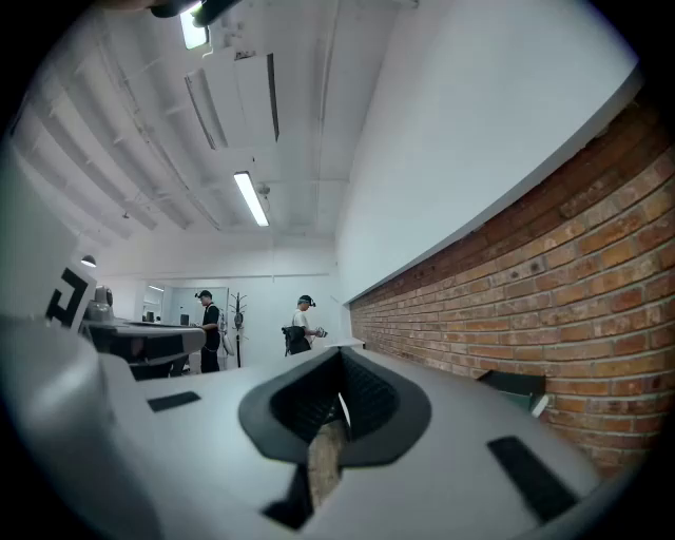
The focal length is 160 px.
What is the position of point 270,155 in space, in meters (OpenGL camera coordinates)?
(-0.978, 1.609, -1.856)

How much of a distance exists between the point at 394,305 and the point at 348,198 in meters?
1.800

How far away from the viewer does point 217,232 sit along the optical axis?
3520mm

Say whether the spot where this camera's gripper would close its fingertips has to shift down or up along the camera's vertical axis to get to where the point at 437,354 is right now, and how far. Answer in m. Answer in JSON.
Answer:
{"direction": "down", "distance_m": 0.475}

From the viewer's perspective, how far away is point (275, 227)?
3.536 meters

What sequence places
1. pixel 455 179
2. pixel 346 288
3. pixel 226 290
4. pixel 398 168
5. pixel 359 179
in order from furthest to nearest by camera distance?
pixel 226 290, pixel 346 288, pixel 359 179, pixel 398 168, pixel 455 179

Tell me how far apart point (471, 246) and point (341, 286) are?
281.3 centimetres

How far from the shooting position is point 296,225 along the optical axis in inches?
139.08

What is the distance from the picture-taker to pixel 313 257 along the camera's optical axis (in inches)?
148.30

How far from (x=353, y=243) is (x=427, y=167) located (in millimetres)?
1566

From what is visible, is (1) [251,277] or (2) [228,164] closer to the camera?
(2) [228,164]

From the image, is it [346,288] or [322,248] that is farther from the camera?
[322,248]

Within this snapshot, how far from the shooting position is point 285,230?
3703 mm

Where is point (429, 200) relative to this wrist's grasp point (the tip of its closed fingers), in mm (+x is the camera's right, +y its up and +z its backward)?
(460, 401, -599)

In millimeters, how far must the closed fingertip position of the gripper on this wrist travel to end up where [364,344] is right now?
2478

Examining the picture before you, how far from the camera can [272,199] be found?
2.690 metres

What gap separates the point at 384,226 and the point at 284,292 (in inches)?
110.42

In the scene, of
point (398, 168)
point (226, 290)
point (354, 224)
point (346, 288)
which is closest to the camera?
point (398, 168)

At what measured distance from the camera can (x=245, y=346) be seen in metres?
2.826

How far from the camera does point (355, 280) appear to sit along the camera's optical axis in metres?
2.173

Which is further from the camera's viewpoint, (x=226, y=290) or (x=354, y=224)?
(x=226, y=290)

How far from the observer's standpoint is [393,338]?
1405 mm

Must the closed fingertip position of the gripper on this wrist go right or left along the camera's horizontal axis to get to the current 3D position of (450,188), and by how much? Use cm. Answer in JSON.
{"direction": "right", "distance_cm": 48.4}

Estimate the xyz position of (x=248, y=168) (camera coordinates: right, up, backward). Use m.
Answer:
(-1.434, 1.591, -2.044)

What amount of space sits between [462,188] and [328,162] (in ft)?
6.728

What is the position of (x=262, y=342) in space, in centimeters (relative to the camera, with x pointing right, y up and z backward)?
(-160.9, -149.9, -293.2)

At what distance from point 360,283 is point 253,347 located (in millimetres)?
2645
